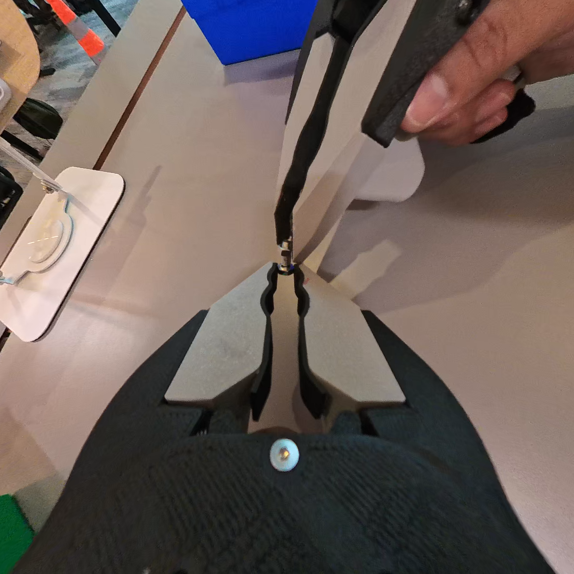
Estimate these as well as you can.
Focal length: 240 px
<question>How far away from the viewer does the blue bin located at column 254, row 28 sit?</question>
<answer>The blue bin located at column 254, row 28 appears at a camera distance of 26 cm.</answer>
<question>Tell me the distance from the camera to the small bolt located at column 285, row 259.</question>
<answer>From the viewpoint of this photo, the small bolt located at column 285, row 259 is 13 cm away.</answer>
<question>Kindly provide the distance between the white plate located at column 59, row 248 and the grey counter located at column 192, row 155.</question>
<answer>distance from the white plate located at column 59, row 248 to the grey counter located at column 192, row 155 is roughly 20 cm</answer>
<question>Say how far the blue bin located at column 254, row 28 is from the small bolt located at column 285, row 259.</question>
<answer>Straight-line distance, the blue bin located at column 254, row 28 to the small bolt located at column 285, row 259: 29 cm.</answer>
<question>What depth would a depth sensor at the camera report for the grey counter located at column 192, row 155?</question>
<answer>From the viewpoint of this photo, the grey counter located at column 192, row 155 is 28 cm away.</answer>
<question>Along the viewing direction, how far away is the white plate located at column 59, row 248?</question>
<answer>The scene depth at the white plate located at column 59, row 248 is 30 cm.</answer>
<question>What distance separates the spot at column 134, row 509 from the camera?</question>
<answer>The distance from the camera to the spot at column 134, row 509 is 4 cm.</answer>
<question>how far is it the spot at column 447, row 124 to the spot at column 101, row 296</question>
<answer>From the spot at column 447, row 124 to the spot at column 101, row 296 it is 33 cm.</answer>
